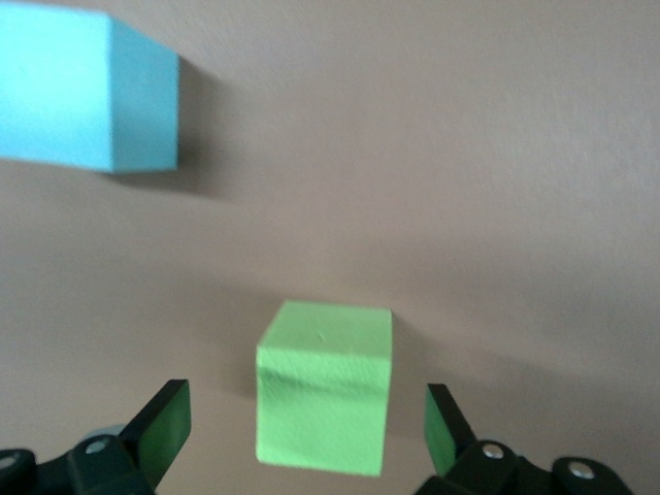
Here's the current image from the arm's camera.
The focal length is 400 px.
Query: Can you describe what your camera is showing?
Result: A light green block sits between my two open gripper fingers on a plain greyish-beige surface, with a light blue block at the upper left, partly out of view.
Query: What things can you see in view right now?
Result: A blue block, a green block and your gripper fingers.
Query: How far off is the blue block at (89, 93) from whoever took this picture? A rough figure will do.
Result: Approximately 6 inches.
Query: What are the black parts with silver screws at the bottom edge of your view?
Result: They are the two fingers of my gripper, with green pads on their inner faces.
